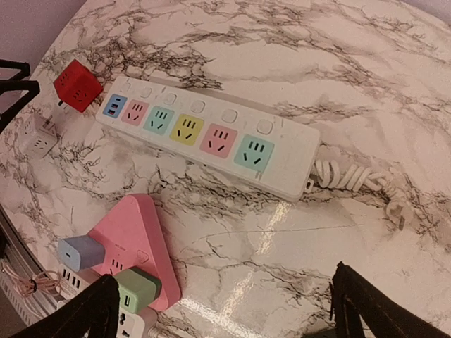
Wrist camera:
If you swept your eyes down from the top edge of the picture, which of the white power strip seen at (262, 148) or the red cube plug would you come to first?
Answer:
the red cube plug
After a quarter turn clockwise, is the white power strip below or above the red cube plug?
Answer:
below
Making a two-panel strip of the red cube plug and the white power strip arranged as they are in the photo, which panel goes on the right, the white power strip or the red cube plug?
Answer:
the white power strip
